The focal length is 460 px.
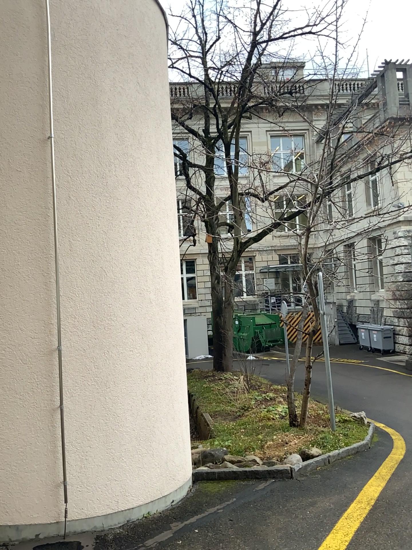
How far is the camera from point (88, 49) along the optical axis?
353cm

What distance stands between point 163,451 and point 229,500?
0.71 m

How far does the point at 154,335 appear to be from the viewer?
3803 mm

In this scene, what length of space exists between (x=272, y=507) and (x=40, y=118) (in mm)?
3488

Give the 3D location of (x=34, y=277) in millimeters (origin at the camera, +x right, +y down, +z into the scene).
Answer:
(-1195, 57, 3199)

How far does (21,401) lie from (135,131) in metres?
2.28

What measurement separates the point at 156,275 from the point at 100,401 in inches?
43.9

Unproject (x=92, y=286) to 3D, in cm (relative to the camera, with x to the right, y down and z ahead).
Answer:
(-84, 12, 340)

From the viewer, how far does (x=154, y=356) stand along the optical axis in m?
3.78

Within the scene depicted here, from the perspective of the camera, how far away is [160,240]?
13.0 ft

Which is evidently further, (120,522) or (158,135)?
(158,135)

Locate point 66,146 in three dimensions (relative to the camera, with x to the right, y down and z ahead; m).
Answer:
(-1.02, -0.91, 3.38)

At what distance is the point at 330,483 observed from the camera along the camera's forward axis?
4.17 meters

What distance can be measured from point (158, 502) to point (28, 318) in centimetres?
184

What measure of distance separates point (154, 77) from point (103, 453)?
10.4 ft

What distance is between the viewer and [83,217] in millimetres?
3400

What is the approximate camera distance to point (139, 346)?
362 cm

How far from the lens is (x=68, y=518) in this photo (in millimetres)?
3168

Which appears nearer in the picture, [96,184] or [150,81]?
[96,184]

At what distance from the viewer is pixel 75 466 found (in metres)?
3.21

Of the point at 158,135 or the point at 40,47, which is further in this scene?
the point at 158,135
